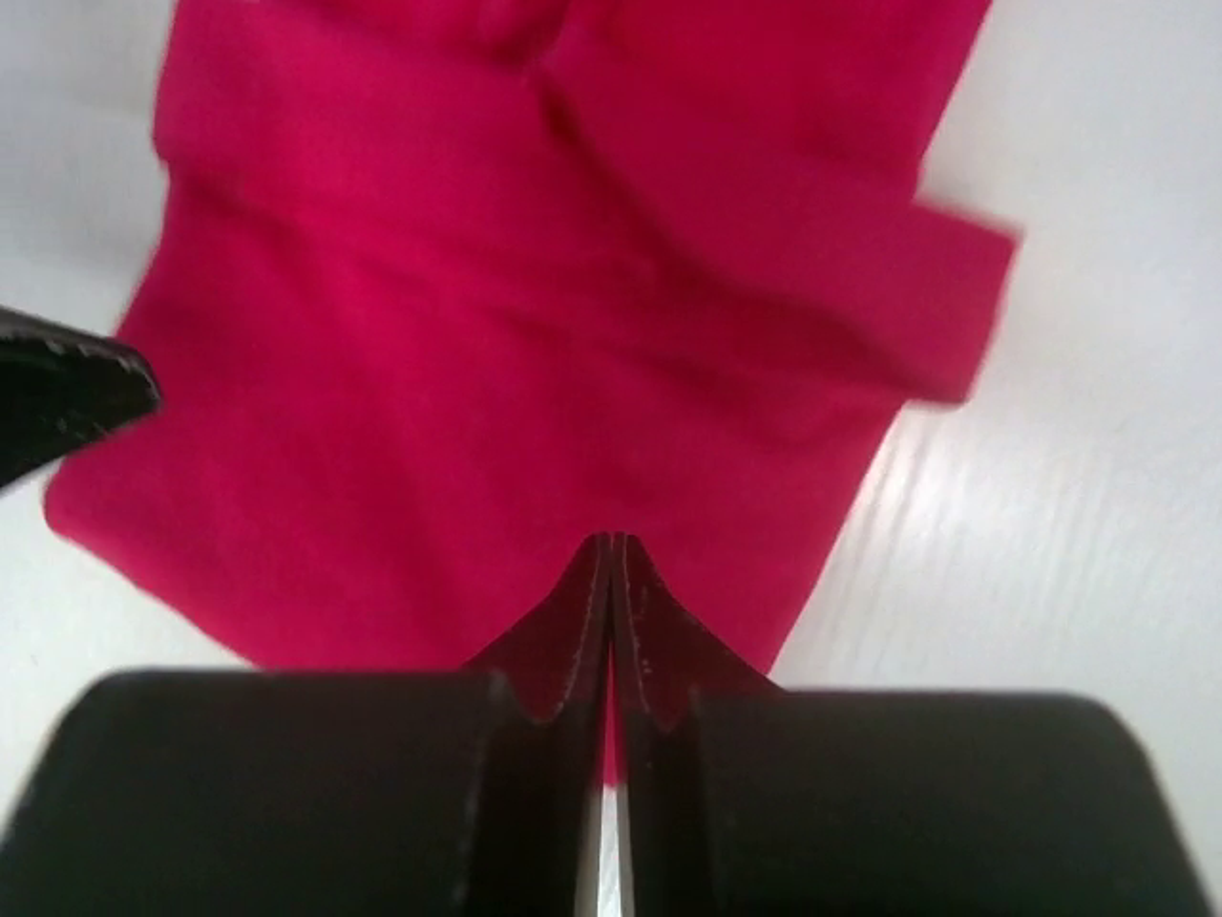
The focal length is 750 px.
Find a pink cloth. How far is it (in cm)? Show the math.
Position in the image: (516, 277)
Edge pixels: (121, 334), (988, 334)
Size in pixels = 988 - 121 = 867 px
True size: about 25.9 cm
Distance from the camera = focal length * true size / size in pixels = 750 * 25.9 / 867 = 22.4 cm
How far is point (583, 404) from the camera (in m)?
0.228
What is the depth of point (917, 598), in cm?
23.6
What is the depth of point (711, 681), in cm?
7.8
